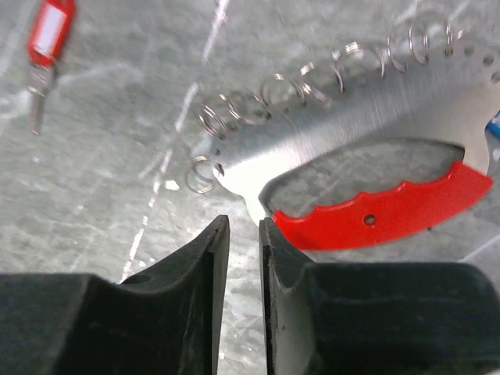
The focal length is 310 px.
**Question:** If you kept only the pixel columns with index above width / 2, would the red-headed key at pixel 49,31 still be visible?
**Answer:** no

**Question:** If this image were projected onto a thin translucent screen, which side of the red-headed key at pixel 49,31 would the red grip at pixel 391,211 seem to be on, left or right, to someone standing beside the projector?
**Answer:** right

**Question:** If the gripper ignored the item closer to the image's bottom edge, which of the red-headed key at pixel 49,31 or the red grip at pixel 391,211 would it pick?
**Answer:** the red-headed key

